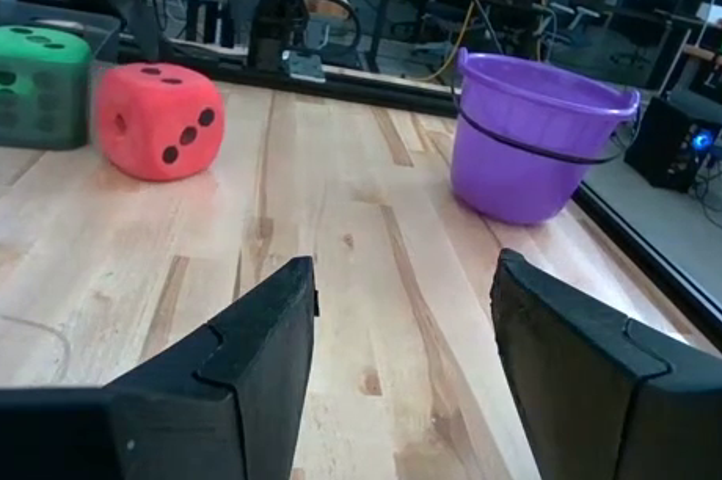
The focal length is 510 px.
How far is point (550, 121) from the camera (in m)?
0.417
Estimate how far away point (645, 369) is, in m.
0.061
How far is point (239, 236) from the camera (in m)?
0.389
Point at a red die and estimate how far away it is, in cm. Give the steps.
Pixel: (162, 115)
Endpoints: (98, 122), (223, 122)
Apparent size = 223 − 98 = 125 px
Real size ≈ 10.3 cm
Depth = focal length × real size / apparent size = 510 × 10.3 / 125 = 42.0 cm
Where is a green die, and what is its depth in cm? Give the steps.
Pixel: (32, 68)
Endpoints: (26, 145), (34, 27)
Apparent size = √((34 − 26)² + (145 − 27)²) = 118 px
Real size ≈ 10.2 cm
Depth = focal length × real size / apparent size = 510 × 10.2 / 118 = 44.1 cm
